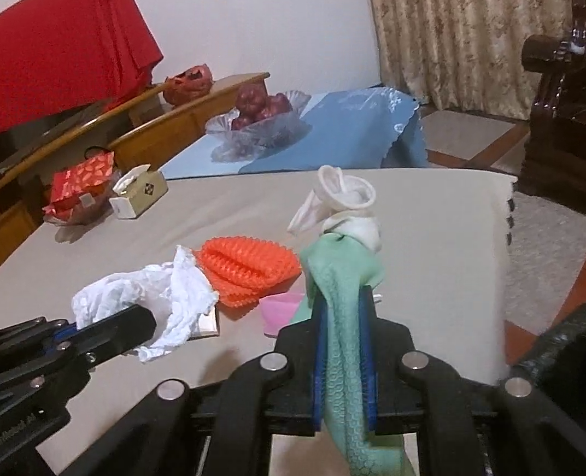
**Question:** Distance from camera to the pink scrap located at (282, 311): does it exceed 20 cm? Write 1 for yes and 0 for no.
**Answer:** 1

**Question:** Given 400 cm, is the spot at pixel (333, 33) nearer the camera than that? Write 1 for yes and 0 for no.
**Answer:** 1

**Question:** The red packet located at (80, 188) and the spot at pixel (488, 306): which one is nearer to the camera?
**Answer:** the spot at pixel (488, 306)

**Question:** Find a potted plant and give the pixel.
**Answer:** not in view

